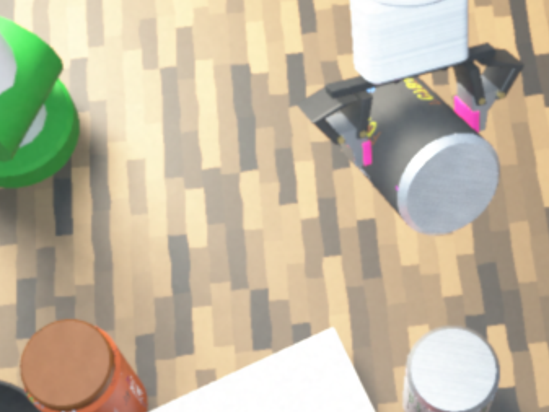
Q: Give the 3D distance separating point <447, 223> and the jar at <83, 383>. Answer in centimeters. Roughly is fine.
A: Approx. 31 centimetres
Q: closer to camera: the can at <450, 383> or point <75, 189>?
A: The can at <450, 383>
Q: What distance separates the jar at <83, 383> from the camera? Answer in centimeters. Roughly is fine.
A: Approx. 94 centimetres
Q: What's the distance to point <250, 131> from the camera position? Answer in centimeters. Roughly is fine.
A: Approx. 118 centimetres
